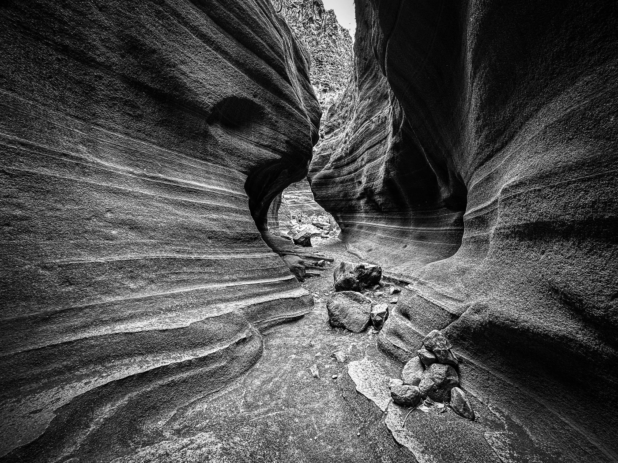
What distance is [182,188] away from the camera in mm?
3346

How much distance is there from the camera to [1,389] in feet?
5.24

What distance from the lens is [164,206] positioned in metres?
3.07

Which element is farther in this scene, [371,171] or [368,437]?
[371,171]

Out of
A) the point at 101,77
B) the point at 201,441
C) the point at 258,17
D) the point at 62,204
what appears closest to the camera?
the point at 201,441

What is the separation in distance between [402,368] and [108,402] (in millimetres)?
2690

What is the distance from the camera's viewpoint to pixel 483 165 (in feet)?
10.1

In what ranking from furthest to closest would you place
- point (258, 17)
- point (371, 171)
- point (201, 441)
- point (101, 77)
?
point (371, 171) > point (258, 17) > point (101, 77) > point (201, 441)

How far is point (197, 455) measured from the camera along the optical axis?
5.16 ft

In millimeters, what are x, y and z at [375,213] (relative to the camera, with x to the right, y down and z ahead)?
(3041, -818, 10258)

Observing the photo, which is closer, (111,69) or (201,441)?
(201,441)

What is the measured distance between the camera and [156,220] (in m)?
2.90

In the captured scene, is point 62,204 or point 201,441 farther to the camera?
point 62,204

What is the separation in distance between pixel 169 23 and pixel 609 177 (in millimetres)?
5229

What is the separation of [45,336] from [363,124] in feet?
33.7

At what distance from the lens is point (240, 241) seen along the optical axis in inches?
152

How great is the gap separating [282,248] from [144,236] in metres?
5.21

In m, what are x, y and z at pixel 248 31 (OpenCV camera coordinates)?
(-1.14, -3.81, 4.26)

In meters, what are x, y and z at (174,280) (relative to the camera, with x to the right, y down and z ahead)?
(-1.67, 0.60, 2.78)

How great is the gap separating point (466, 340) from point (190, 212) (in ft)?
12.2

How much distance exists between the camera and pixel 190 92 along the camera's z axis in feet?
11.6

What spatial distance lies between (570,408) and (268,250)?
12.6 feet

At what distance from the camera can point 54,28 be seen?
8.02ft
